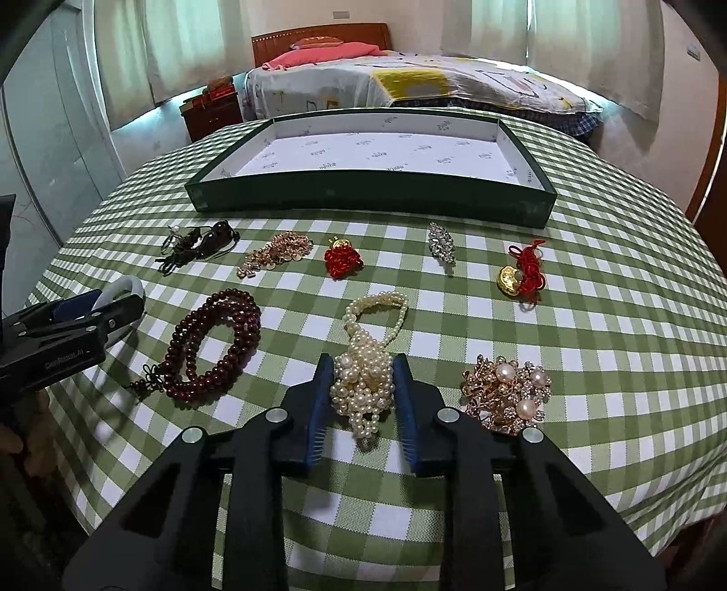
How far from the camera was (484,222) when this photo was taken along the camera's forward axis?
197mm

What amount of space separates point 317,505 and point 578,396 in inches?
5.30

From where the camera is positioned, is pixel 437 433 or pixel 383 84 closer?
pixel 437 433

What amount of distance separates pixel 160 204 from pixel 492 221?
38.2cm

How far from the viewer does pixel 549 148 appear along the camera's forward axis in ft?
1.038

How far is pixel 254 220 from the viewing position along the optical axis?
22.2cm

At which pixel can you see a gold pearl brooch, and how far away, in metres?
[509,391], 0.105 metres

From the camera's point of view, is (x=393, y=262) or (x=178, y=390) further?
(x=393, y=262)

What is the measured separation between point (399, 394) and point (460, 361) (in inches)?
1.85

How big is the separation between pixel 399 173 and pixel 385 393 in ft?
0.472

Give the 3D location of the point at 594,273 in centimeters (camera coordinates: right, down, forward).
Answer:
(17.2, -1.5, 15.7)

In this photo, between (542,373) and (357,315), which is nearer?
(542,373)

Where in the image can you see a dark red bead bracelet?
(214,346)

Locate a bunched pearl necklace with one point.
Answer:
(364,378)

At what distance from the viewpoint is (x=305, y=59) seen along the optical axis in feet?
4.854

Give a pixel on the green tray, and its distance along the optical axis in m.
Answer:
(373, 200), 0.206 m

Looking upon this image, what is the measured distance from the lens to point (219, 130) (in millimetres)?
591

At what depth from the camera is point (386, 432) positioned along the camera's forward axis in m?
0.109

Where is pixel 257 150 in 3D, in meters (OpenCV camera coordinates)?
(-0.145, -0.196, 0.328)

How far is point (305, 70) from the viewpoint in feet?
2.522

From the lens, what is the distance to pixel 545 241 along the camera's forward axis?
0.167 m
